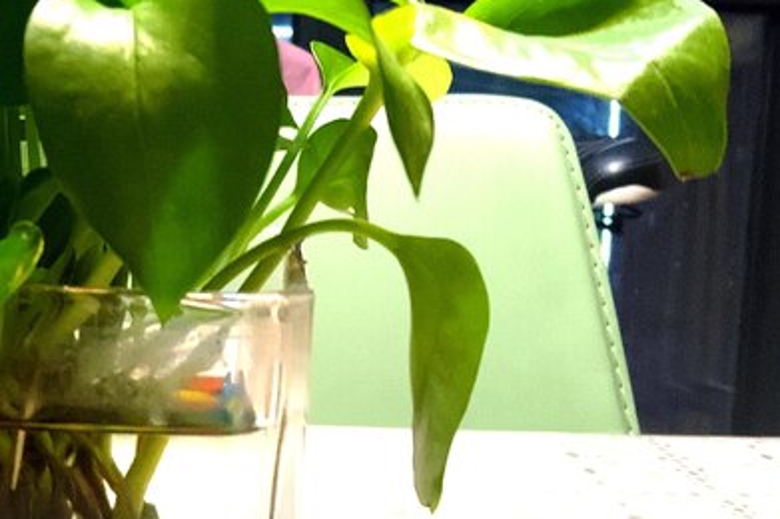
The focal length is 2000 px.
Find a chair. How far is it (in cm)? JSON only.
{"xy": [519, 262], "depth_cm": 115.0}
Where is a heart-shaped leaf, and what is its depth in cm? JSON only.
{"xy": [160, 118], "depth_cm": 34.5}
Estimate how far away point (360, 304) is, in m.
1.12
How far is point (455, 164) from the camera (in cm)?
117.1
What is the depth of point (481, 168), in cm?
117.0
